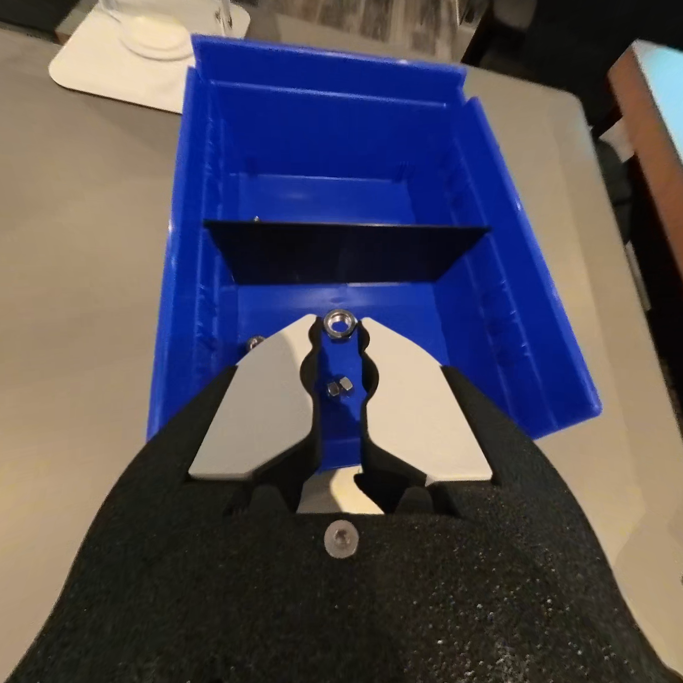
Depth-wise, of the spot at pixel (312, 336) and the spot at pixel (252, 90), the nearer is the spot at pixel (312, 336).
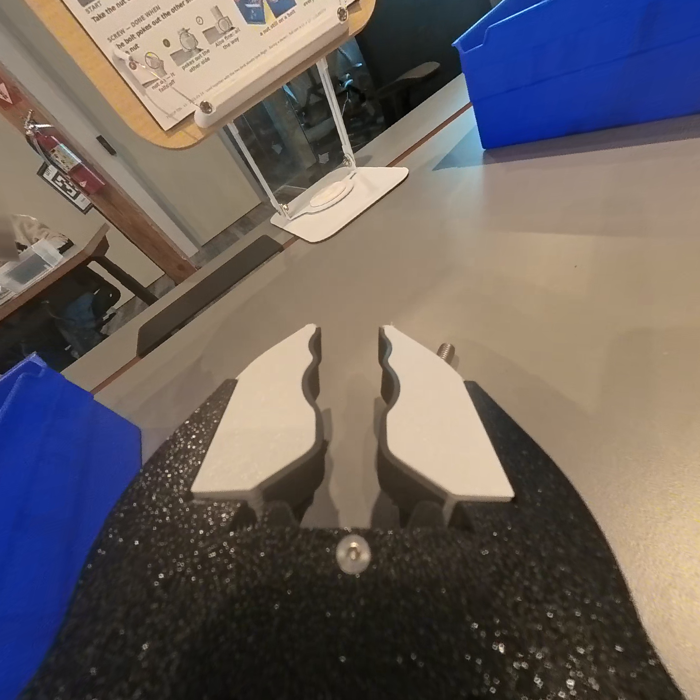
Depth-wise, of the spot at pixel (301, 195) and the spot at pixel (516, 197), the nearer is the spot at pixel (516, 197).
